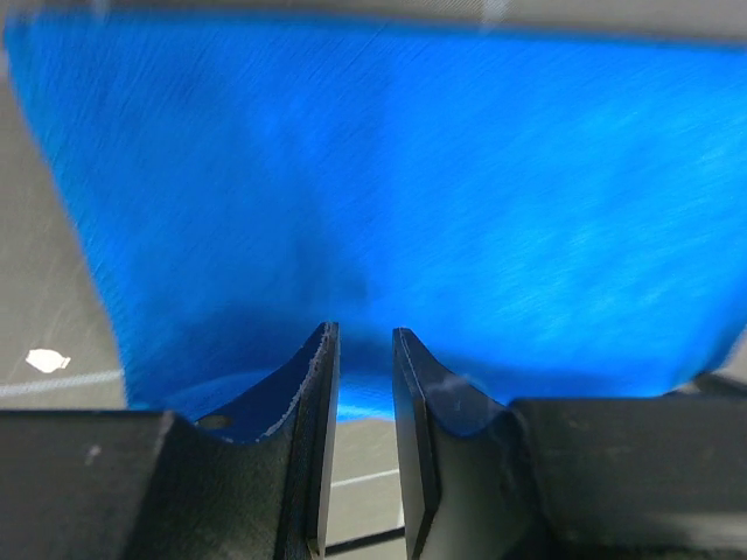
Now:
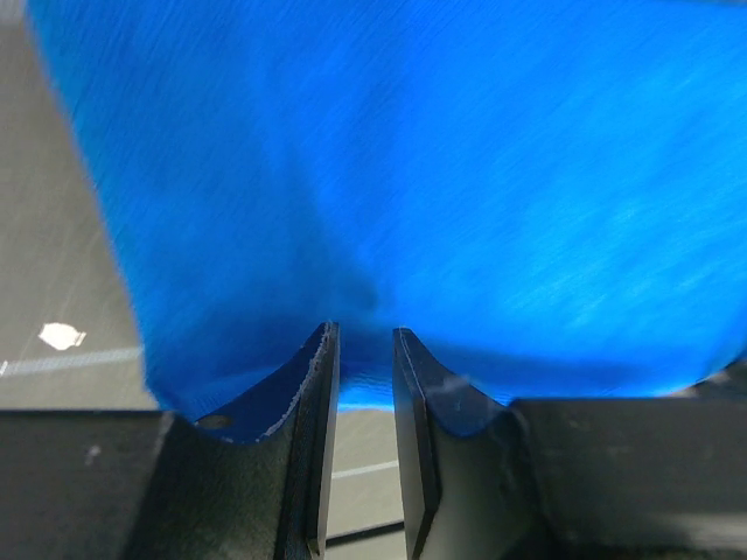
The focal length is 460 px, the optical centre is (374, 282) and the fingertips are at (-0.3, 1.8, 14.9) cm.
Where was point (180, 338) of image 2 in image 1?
[164, 346]
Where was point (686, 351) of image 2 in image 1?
[653, 363]
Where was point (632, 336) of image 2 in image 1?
[600, 348]
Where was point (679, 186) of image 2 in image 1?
[630, 211]
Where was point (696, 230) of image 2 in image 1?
[652, 250]
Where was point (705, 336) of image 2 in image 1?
[670, 348]
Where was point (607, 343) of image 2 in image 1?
[577, 354]
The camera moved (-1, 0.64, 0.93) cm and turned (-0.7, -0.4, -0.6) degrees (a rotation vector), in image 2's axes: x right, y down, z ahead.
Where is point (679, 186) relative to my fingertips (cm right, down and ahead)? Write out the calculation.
Same point in image 1: (630, 211)
Lens distortion: small
Without the rotation = (630, 211) rotated by (0.7, 0.4, 0.6) degrees = (635, 208)
Disparity in x = 635 - 679 = -44 px
Pixels from centre = 635 - 374 = 261 px
Depth = (focal length * move right - pixels from centre * move ahead) / disparity = (460 * (-1) - 261 * 0.93) / (-44) = (-460 - 242.73) / (-44) = -702.73 / (-44) = 16.0 cm
Right of the camera ~ 10.8 cm
Down from the camera ~ -3.4 cm
Offset = (right, down, depth) - fingertips = (10.8, -3.4, 16.0) - (-0.3, 1.8, 14.9) = (11.1, -5.2, 1.1) cm
Between the fingers? no
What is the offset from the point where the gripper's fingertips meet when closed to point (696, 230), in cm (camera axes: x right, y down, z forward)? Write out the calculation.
Same point in image 1: (652, 250)
Lens distortion: small
Without the rotation = (652, 250) rotated by (0.7, 0.4, 0.6) degrees = (657, 247)
Disparity in x = 657 - 696 = -39 px
Pixels from centre = 657 - 374 = 283 px
Depth = (focal length * move right - pixels from centre * move ahead) / disparity = (460 * (-1) - 283 * 0.93) / (-39) = (-460 - 263.19) / (-39) = -723.19 / (-39) = 18.5 cm
Right of the camera ~ 13.1 cm
Down from the camera ~ -2.1 cm
Offset = (right, down, depth) - fingertips = (13.1, -2.1, 18.5) - (-0.3, 1.8, 14.9) = (13.4, -3.9, 3.6) cm
Between the fingers? no
